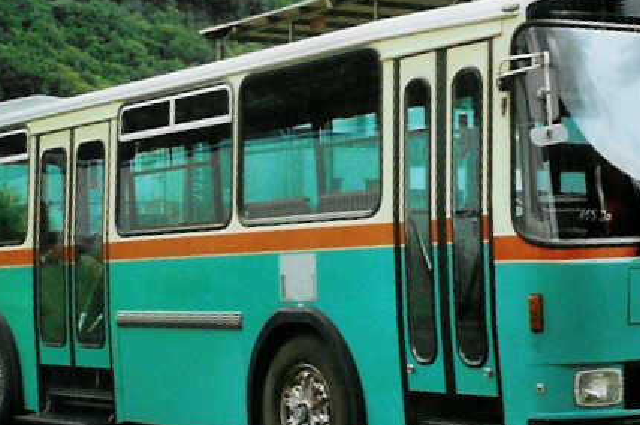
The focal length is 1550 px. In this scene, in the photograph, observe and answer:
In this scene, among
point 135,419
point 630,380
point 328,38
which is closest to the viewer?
point 630,380

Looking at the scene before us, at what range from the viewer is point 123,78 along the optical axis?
31.8 metres

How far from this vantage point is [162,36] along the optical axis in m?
35.7

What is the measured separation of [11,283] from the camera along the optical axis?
509 inches

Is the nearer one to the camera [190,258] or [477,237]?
[477,237]

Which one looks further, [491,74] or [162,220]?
[162,220]

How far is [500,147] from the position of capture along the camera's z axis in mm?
7675

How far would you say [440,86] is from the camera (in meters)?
8.20

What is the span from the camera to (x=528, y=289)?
747cm

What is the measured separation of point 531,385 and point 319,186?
2.14 meters

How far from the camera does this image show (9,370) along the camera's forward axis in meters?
12.9

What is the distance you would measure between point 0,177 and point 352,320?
17.7 feet

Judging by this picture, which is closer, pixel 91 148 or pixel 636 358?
pixel 636 358

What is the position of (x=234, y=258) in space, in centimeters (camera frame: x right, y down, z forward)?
(-54, 29, 983)

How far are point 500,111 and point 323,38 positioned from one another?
5.73 feet

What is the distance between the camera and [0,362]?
13055 mm

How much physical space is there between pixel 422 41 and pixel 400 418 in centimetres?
203

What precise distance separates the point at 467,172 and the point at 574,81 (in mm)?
740

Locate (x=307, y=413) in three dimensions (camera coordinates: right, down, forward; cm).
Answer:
(-7, 118, 914)

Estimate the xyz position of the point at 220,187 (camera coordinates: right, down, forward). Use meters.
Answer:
(-0.64, -0.16, 10.03)

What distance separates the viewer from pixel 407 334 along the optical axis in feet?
27.3

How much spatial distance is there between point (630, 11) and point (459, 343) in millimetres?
1910

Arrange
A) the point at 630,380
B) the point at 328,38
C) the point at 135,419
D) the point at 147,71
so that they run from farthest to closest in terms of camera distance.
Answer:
the point at 147,71 > the point at 135,419 > the point at 328,38 > the point at 630,380
